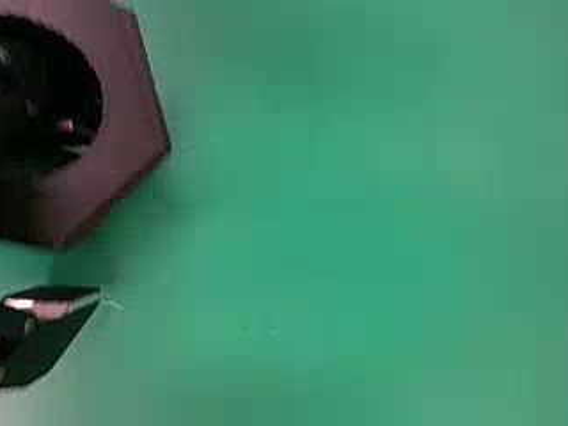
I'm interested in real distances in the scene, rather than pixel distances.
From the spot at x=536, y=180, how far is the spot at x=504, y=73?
Best guess: 8.4 cm.

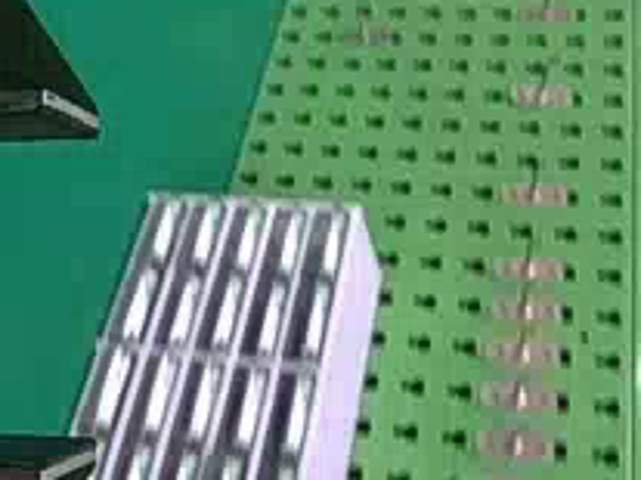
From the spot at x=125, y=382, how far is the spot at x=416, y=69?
Best guess: 56.6 cm.

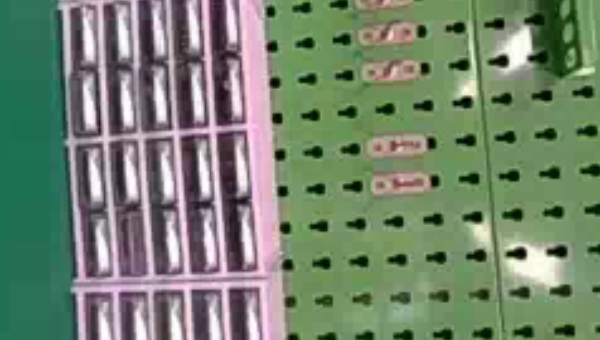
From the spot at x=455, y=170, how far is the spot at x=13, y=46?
Best guess: 54.1 cm.

